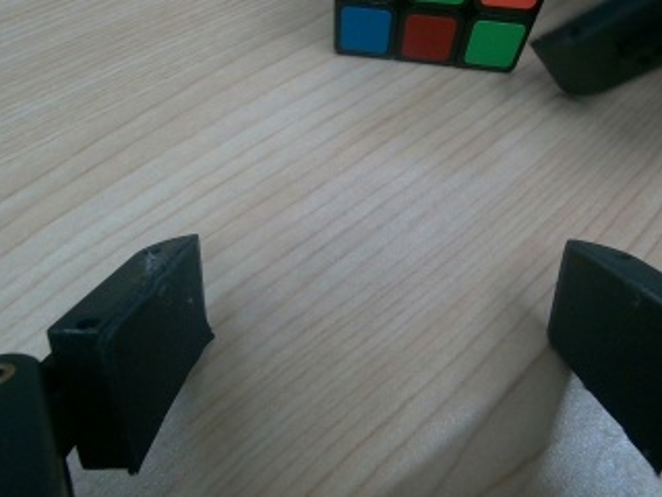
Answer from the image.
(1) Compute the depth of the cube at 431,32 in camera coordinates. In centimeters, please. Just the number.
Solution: 12.8
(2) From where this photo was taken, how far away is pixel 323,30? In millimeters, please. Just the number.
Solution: 147
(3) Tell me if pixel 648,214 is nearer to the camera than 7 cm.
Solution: no
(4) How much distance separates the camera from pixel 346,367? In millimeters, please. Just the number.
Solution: 97
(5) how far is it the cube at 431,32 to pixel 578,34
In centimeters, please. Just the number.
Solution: 3.8
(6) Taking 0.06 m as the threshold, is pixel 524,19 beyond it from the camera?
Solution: yes
